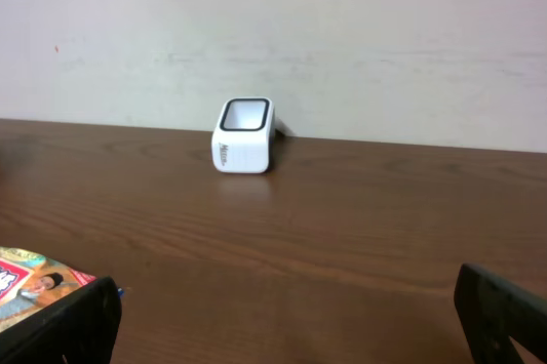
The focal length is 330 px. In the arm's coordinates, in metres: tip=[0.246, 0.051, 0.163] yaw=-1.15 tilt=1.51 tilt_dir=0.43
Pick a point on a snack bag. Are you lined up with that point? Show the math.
Snack bag: pixel (9, 282)
Spot straight below the gripper: below the picture
Offset right in the picture ≈ -0.249 m
Offset up in the picture ≈ 0.146 m
Picture right, in the arm's axes = (cos(yaw), sin(yaw)) = (cos(-1.15), sin(-1.15)) = (0.408, -0.913)
Picture up, in the arm's axes = (-sin(yaw), cos(yaw)) = (0.913, 0.408)
Move = offset right × picture right + offset up × picture up = -0.249 × (0.408, -0.913) + 0.146 × (0.913, 0.408) = (0.032, 0.287) m
Goal = tip + move = (0.246, 0.051) + (0.032, 0.287) = (0.278, 0.338) m
Distance to move = √(0.032² + 0.287²) = 0.289 m
Lined up (within 0.02 m)? 0.289 ≥ 0.02, so no
